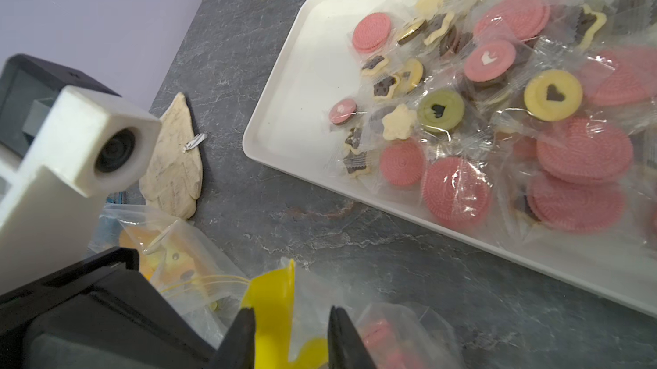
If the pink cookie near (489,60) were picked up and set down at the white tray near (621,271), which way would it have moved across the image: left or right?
right
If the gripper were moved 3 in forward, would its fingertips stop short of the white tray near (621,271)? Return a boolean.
false
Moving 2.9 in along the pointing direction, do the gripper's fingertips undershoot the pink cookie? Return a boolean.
true
